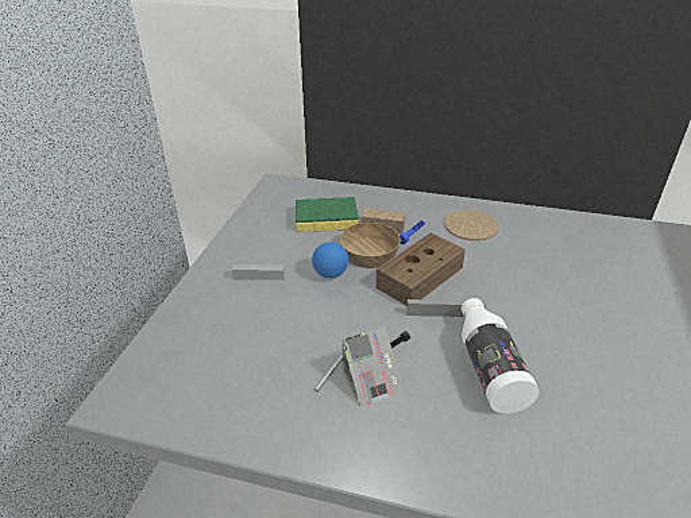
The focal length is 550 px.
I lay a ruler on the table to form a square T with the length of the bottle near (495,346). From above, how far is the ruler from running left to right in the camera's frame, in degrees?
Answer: 7°
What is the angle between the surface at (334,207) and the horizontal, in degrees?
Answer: 0°
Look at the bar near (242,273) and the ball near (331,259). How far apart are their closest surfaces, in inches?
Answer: 2 in
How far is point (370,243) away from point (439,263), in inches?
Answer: 6 in
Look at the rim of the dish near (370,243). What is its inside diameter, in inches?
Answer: 4 in
